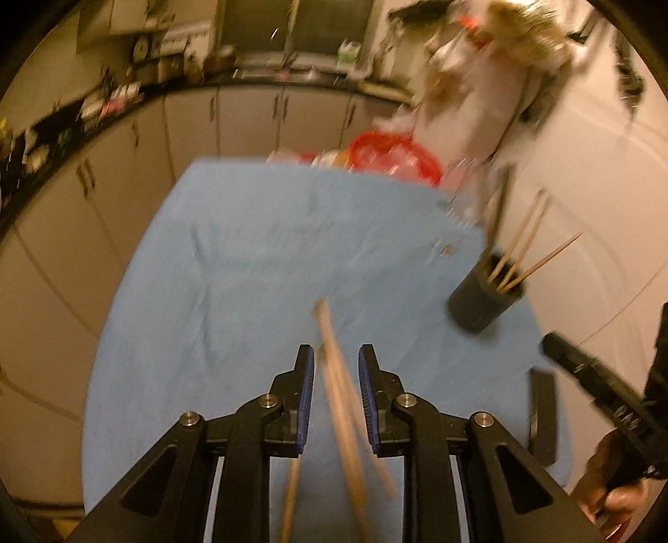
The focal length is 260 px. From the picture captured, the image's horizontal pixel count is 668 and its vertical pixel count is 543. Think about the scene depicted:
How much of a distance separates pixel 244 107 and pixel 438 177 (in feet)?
3.575

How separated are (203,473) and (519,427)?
0.387m

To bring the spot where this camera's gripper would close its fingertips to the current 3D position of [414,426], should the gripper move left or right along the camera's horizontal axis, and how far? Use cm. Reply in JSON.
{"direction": "right", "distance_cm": 2.5}

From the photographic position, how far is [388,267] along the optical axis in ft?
1.244

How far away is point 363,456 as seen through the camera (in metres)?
0.216

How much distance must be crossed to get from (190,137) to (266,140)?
0.491 m

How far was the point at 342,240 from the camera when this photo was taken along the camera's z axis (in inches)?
15.56

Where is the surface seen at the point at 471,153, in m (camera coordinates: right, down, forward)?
(0.479, -0.463, 0.707)

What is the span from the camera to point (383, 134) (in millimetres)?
827

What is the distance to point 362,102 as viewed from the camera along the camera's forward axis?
112.1 cm

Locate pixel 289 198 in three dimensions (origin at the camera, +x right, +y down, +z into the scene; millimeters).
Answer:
(-79, -158, 438)

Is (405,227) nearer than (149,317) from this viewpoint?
No

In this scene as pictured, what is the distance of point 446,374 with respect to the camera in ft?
0.950

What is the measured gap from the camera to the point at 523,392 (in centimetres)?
28.5

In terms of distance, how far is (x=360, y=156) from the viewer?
72.6 centimetres

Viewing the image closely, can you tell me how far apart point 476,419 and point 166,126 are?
1762 mm

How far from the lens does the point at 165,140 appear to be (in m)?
1.118

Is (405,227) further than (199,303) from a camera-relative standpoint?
Yes

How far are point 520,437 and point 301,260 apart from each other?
410 millimetres

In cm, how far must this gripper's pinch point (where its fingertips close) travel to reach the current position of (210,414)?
17.3

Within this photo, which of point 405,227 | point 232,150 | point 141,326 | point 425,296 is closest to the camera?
point 141,326

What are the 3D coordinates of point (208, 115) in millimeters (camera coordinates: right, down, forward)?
(-707, -970, 1088)

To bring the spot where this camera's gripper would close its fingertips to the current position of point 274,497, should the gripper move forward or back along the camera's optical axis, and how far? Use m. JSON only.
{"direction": "forward", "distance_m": 0.044}

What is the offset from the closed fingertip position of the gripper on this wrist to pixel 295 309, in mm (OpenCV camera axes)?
(-45, -7, 175)

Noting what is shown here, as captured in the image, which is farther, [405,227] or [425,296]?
[405,227]

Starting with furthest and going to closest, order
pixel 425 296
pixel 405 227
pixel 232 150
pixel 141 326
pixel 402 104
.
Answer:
1. pixel 232 150
2. pixel 402 104
3. pixel 405 227
4. pixel 425 296
5. pixel 141 326

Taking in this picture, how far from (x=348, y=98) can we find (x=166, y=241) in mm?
1267
